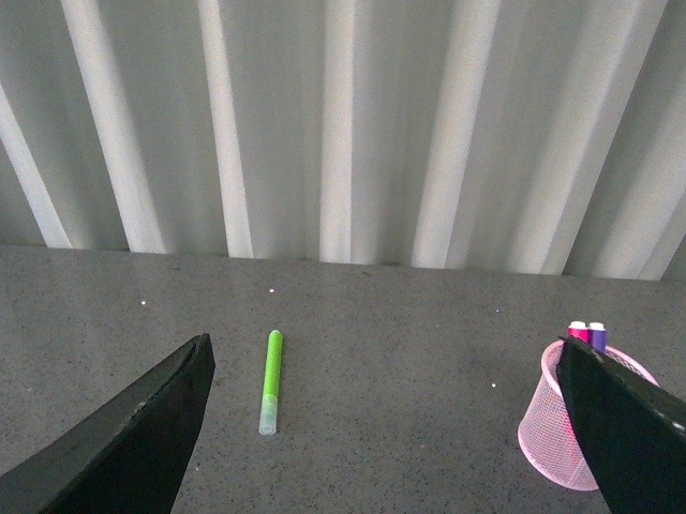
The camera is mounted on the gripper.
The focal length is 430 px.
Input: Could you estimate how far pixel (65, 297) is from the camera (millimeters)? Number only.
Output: 571
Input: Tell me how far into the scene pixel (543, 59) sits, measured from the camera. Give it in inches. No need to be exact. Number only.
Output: 21
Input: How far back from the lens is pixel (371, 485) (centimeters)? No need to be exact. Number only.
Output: 37
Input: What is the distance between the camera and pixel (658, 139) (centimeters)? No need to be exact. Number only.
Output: 57
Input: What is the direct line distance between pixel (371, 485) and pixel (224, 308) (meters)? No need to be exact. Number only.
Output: 0.30
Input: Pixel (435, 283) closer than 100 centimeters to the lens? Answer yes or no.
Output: yes
